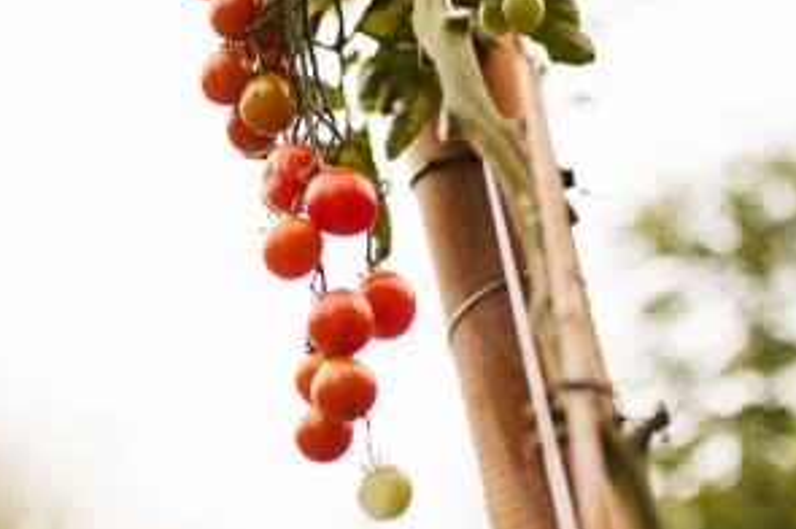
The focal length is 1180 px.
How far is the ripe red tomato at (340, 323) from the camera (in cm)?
73.3
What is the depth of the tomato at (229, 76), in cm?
82.2
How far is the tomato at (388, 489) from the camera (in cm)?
77.5
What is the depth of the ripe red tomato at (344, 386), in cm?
73.2
